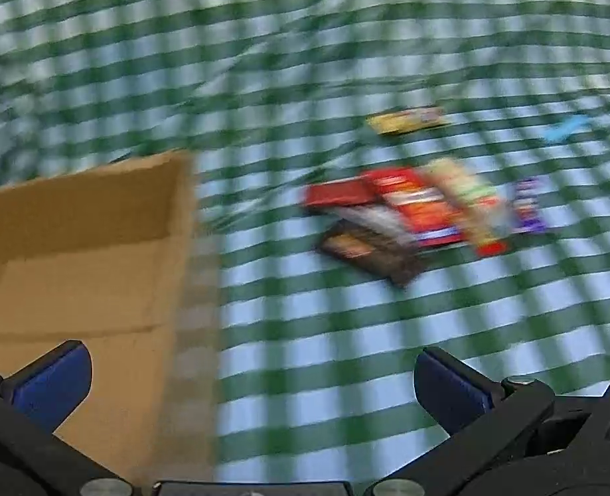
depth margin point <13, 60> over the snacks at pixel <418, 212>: 0.14 m
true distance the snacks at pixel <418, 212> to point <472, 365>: 0.20 m
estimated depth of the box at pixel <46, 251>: 0.54 m
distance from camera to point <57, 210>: 0.50 m
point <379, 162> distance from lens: 0.63 m
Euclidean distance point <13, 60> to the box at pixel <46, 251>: 0.38 m
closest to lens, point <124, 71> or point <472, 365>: point <472, 365>
